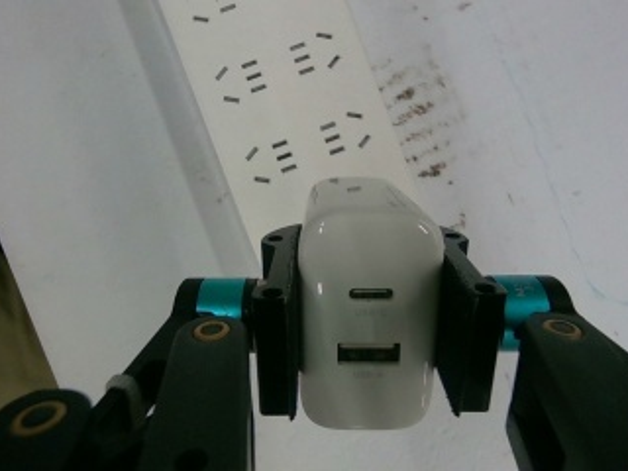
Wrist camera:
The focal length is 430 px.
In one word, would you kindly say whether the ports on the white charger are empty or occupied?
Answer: Empty
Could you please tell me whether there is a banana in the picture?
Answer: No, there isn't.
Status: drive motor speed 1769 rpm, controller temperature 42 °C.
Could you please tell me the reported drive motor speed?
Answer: 1769 rpm
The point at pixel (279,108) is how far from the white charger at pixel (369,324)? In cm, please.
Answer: Approximately 14.9 cm
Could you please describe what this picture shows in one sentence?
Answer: A black gripper with teal bands is holding a white charger with two ports above a white surface, where a pale strip with small dark dashes lies.
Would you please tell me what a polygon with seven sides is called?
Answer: A polygon with seven sides is called a heptagon.
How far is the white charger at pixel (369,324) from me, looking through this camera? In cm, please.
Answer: Approximately 8.7 cm
